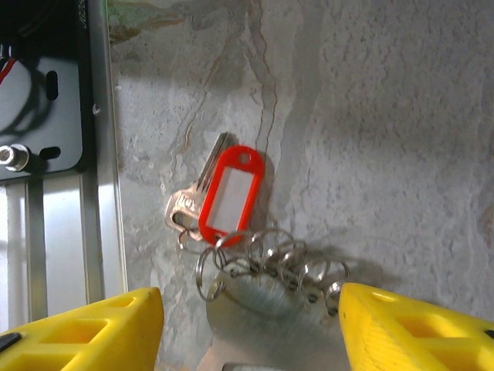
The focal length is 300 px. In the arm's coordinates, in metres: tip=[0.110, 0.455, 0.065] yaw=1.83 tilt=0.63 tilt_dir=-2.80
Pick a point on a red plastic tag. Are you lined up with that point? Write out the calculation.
Red plastic tag: pixel (230, 194)
Where the gripper would land if lowered straight down: (257, 281)
Gap right in the image: about -0.012 m
Gap up in the image: about 0.040 m
Image right, in the arm's axes = (cos(yaw), sin(yaw)) = (cos(1.83), sin(1.83)) = (-0.256, 0.967)
Image up, in the arm's axes = (-sin(yaw), cos(yaw)) = (-0.967, -0.256)
Move = gap right * image right + gap up * image up = -0.012 * (-0.256, 0.967) + 0.040 * (-0.967, -0.256) = (-0.036, -0.022) m
Goal = tip + move = (0.110, 0.455) + (-0.036, -0.022) = (0.074, 0.433) m
Distance to move = sqrt((-0.036)^2 + (-0.022)^2) = 0.042 m
Lined up (within 0.02 m)? 0.042 >= 0.02, so no
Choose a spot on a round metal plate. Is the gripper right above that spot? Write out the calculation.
Round metal plate: pixel (270, 313)
Where the gripper would land if lowered straight down: (257, 281)
Gap right in the image: about 0.006 m
Gap up in the image: about -0.014 m
Image right, in the arm's axes = (cos(yaw), sin(yaw)) = (cos(1.83), sin(1.83)) = (-0.256, 0.967)
Image up, in the arm's axes = (-sin(yaw), cos(yaw)) = (-0.967, -0.256)
Move = gap right * image right + gap up * image up = 0.006 * (-0.256, 0.967) + (-0.014) * (-0.967, -0.256) = (0.012, 0.009) m
Goal = tip + move = (0.110, 0.455) + (0.012, 0.009) = (0.122, 0.464) m
Distance to move = sqrt(0.012^2 + 0.009^2) = 0.015 m
Lined up (within 0.02 m)? 0.015 < 0.02, so yes
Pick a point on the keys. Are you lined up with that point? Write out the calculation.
Keys: pixel (191, 202)
Where the gripper would land if lowered straight down: (257, 281)
Gap right in the image: about -0.031 m
Gap up in the image: about 0.037 m
Image right, in the arm's axes = (cos(yaw), sin(yaw)) = (cos(1.83), sin(1.83)) = (-0.256, 0.967)
Image up, in the arm's axes = (-sin(yaw), cos(yaw)) = (-0.967, -0.256)
Move = gap right * image right + gap up * image up = -0.031 * (-0.256, 0.967) + 0.037 * (-0.967, -0.256) = (-0.028, -0.039) m
Goal = tip + move = (0.110, 0.455) + (-0.028, -0.039) = (0.082, 0.416) m
Distance to move = sqrt((-0.028)^2 + (-0.039)^2) = 0.048 m
Lined up (within 0.02 m)? 0.048 >= 0.02, so no
